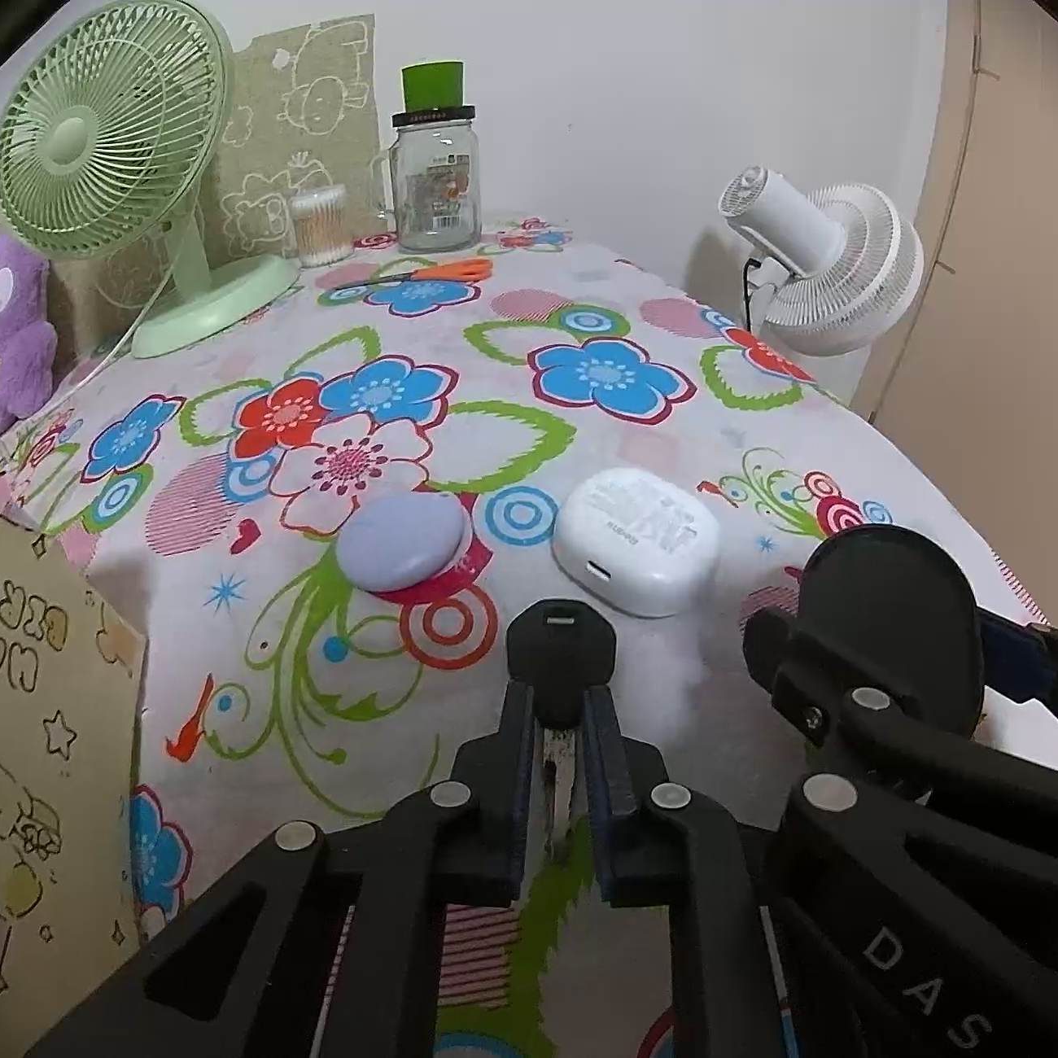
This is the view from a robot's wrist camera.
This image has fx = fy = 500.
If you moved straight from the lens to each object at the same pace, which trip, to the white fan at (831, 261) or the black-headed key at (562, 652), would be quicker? The black-headed key
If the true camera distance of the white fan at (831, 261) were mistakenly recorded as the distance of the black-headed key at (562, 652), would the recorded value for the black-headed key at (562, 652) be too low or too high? Too high
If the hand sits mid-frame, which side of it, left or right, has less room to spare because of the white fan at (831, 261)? Right
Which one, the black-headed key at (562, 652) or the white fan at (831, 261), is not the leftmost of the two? The white fan
